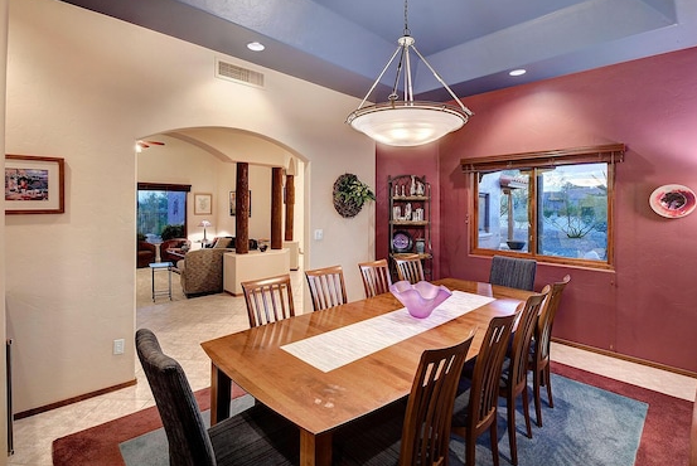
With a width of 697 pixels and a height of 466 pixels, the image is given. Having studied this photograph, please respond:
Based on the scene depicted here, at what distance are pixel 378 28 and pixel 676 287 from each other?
12.2 feet

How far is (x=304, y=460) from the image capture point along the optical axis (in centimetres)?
128

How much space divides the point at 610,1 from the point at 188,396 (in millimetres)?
4158

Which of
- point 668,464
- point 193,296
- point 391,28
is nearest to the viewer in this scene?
point 668,464

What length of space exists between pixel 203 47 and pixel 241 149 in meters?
3.27

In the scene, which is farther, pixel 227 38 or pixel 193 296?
pixel 193 296

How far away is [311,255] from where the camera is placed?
14.0 feet

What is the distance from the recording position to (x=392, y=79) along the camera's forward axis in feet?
14.2

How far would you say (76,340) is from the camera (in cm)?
262

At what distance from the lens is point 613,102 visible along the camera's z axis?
3.69 meters

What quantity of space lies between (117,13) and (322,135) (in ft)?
7.31

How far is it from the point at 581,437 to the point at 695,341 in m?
1.84

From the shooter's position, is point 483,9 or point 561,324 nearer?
point 483,9

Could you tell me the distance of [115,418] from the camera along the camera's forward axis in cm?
247

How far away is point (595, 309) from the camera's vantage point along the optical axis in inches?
153

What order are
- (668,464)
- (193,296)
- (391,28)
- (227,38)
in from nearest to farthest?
(668,464) < (227,38) < (391,28) < (193,296)

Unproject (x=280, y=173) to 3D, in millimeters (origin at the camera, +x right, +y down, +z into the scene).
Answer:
(-1445, -1253, 7583)

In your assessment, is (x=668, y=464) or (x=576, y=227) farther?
(x=576, y=227)

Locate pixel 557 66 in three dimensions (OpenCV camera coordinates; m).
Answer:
(2.05, -1.64, 3.68)

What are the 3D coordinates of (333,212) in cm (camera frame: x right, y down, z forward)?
(-20, -26, 449)

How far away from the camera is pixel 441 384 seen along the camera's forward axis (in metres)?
1.43

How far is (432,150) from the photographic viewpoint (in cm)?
503

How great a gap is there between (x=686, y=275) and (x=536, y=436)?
2230 mm
